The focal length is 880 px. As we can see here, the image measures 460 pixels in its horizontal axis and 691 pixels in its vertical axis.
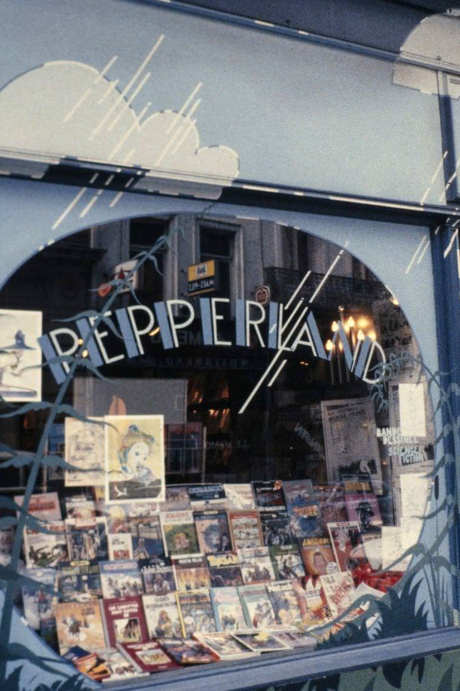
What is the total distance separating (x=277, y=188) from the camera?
4743 mm

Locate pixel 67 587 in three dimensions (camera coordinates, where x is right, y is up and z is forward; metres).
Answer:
(-0.76, -1.14, 4.22)

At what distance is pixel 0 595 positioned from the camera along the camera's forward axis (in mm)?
3884

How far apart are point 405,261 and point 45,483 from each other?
8.16ft

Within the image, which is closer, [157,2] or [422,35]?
[157,2]

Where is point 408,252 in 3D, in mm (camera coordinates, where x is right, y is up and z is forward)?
(1078, 560, 5272)

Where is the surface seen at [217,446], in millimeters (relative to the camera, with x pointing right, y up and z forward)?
(-65, -539, 4732)

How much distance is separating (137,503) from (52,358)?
2.95 feet

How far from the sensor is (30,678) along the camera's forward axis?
3907 millimetres

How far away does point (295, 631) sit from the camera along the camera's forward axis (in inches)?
189

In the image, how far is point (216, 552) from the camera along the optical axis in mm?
4789

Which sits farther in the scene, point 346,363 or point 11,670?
point 346,363

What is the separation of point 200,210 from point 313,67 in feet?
3.80

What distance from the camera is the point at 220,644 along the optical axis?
4587 millimetres

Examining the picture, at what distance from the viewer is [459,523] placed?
518 cm

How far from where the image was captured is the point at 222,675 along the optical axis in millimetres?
4346

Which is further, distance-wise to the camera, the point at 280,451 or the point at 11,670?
the point at 280,451

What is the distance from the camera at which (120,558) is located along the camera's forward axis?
4459mm

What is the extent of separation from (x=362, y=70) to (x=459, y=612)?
321 centimetres

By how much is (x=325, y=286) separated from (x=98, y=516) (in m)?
1.79

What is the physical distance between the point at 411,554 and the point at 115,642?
179 cm
